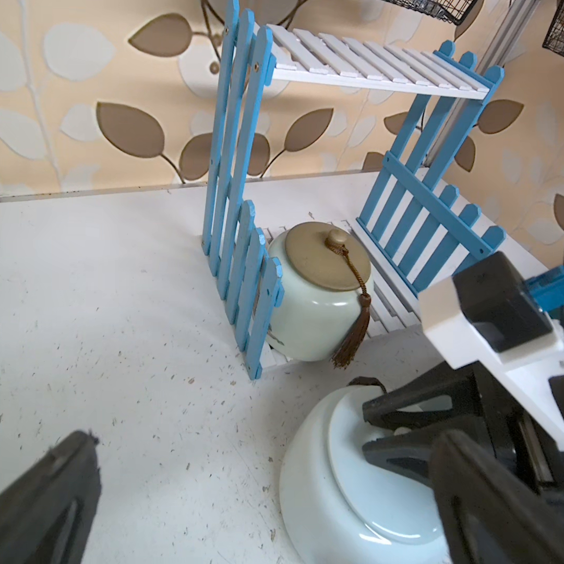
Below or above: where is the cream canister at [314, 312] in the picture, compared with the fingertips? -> Above.
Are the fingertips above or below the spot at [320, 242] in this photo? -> Below.
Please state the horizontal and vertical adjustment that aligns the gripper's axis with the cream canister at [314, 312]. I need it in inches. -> 1.8 inches right and 4.8 inches down.
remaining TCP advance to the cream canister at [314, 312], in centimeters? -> 22.4 centimeters.
